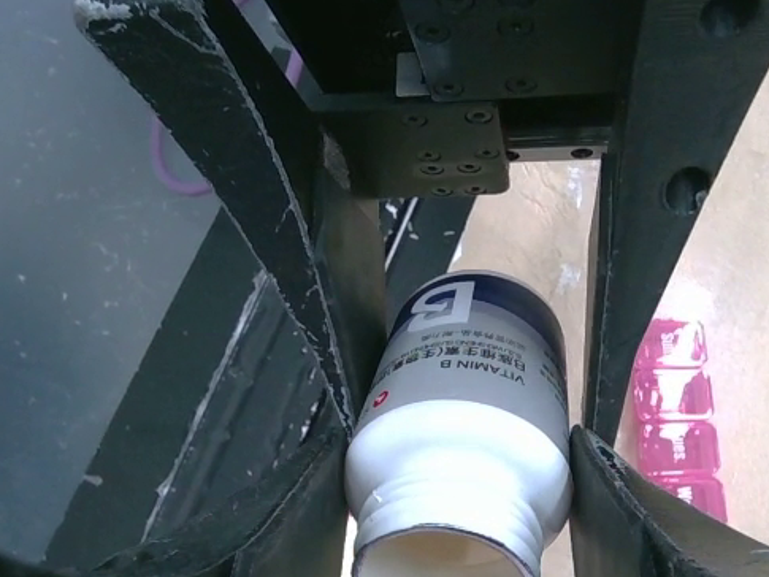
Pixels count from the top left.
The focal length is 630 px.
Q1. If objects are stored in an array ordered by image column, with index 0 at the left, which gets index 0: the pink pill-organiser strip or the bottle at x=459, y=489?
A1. the bottle

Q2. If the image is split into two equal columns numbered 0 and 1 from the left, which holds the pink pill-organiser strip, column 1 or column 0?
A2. column 1

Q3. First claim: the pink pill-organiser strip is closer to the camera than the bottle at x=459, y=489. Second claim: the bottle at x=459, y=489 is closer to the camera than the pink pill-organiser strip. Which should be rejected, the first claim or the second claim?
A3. the first claim

